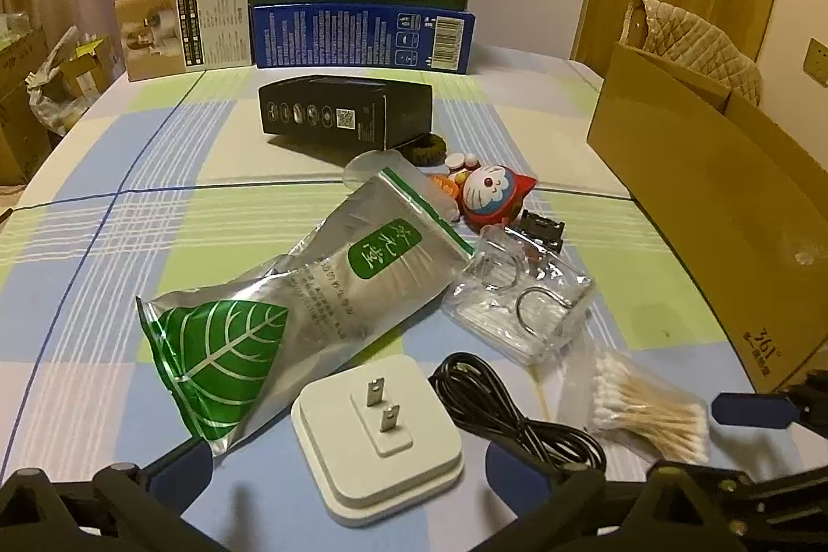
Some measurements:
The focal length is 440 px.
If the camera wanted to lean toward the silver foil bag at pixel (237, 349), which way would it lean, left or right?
left
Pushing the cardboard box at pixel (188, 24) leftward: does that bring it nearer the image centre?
no
